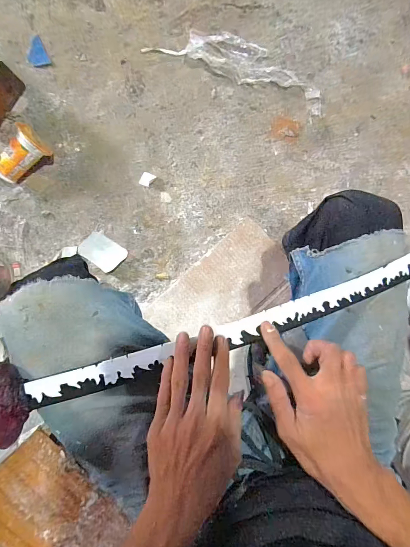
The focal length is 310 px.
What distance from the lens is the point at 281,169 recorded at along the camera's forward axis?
2.144ft

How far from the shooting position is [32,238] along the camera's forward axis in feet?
2.020

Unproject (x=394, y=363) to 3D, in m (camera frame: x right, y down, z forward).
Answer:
(0.221, 0.105, 0.363)

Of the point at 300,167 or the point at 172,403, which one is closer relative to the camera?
the point at 172,403

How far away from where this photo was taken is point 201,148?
634 mm

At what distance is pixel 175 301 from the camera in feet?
2.100

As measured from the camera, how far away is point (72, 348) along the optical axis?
306mm

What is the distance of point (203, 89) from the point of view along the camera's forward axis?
62.9 cm

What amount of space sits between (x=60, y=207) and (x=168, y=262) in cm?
23.9

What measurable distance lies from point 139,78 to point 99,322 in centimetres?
53.8

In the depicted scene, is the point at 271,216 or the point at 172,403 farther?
the point at 271,216

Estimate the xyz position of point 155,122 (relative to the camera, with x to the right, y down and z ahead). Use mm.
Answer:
(-100, -304, 626)

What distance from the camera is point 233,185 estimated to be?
2.102 feet

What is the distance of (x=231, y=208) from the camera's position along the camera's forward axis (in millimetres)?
642

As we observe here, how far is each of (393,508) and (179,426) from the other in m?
0.197

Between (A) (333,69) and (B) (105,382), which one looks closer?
(B) (105,382)

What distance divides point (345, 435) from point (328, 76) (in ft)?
2.258

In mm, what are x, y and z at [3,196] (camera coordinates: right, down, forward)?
(-397, -151, 612)

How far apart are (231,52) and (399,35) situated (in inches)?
14.80

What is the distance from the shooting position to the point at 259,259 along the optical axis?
2.119ft

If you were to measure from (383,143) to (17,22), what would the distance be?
0.786m
